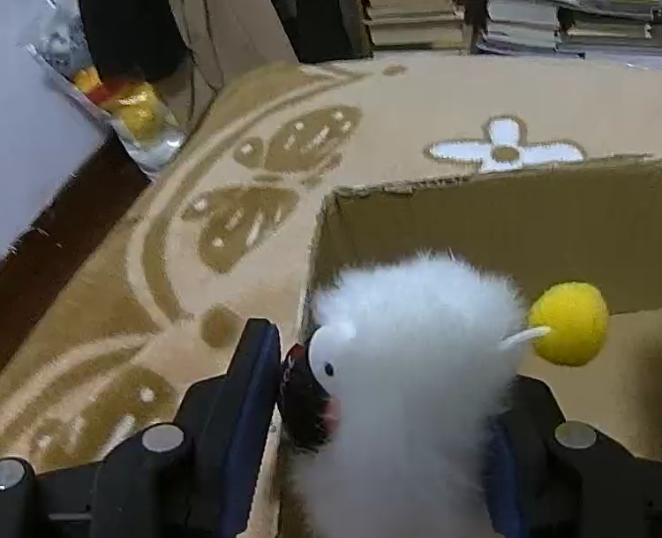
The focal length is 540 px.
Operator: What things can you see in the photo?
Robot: Fluffy toy, gripper, cardboard box, patterned fabric, stacked books or papers, plastic bag
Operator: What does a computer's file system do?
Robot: It organizes how files are stored on a drive and found again.
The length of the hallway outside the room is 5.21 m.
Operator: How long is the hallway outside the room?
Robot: The hallway outside the room is 5.21 m long.
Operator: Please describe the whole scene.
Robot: A black gripper has its two jaws on either side of a fluffy white toy with a yellow ball attached, at an open cardboard box. The box sits on a tan fabric with leafy shapes and a white flower. Stacks of books or papers and a clear plastic bag are in the background.
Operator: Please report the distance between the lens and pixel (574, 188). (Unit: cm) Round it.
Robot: approximately 19 cm
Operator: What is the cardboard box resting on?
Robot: A tan and beige patterned fabric
